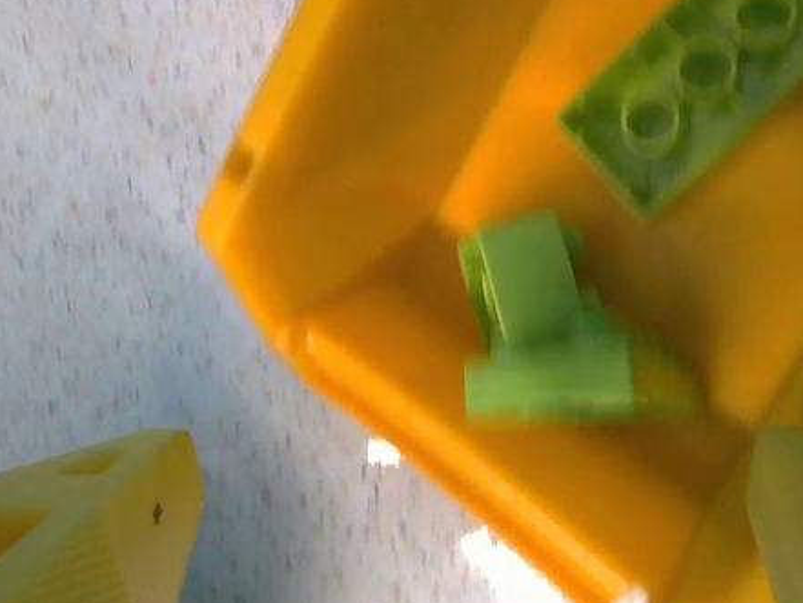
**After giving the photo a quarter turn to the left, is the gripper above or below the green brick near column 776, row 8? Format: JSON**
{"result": "below"}

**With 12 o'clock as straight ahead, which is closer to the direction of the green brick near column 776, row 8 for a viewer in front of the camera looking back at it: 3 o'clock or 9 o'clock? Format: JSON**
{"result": "9 o'clock"}

